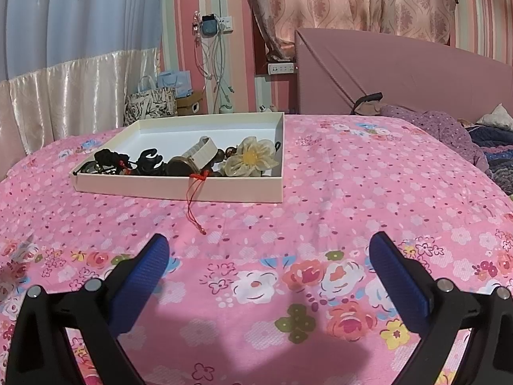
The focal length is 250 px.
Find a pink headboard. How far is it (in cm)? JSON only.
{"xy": [406, 77], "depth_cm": 119.7}
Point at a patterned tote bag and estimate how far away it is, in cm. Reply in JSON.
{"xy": [149, 104], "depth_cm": 92.9}
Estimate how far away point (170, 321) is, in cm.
13.9
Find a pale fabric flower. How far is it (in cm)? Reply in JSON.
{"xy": [252, 156], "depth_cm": 30.1}
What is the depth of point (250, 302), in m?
0.158
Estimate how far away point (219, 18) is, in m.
1.145
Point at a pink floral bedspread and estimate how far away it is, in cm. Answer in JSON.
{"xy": [346, 199], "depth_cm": 26.5}
